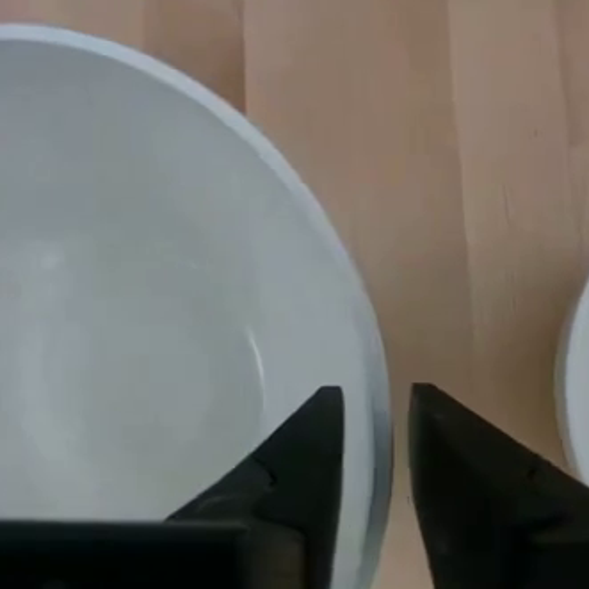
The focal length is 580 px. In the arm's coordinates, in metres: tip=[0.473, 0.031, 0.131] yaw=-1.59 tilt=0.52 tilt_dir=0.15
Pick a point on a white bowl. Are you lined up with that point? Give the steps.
White bowl: pixel (61, 305)
Going straight down, the gripper lands at: (382, 409)
Gap right in the picture ≈ -0.094 m
Gap up in the picture ≈ 0.031 m
Picture right, in the arm's axes = (cos(yaw), sin(yaw)) = (cos(-1.59), sin(-1.59)) = (-0.019, -1.000)
Picture up, in the arm's axes = (-sin(yaw), cos(yaw)) = (1.000, -0.019)
Move = gap right * picture right + gap up * picture up = -0.094 * (-0.019, -1.000) + 0.031 * (1.000, -0.019) = (0.033, 0.093) m
New position = tip + move = (0.473, 0.031) + (0.033, 0.093) = (0.506, 0.124) m
Length of the move = sqrt(0.033^2 + 0.093^2) = 0.099 m
Lined up (within 0.02 m)? 0.099 >= 0.02, so no
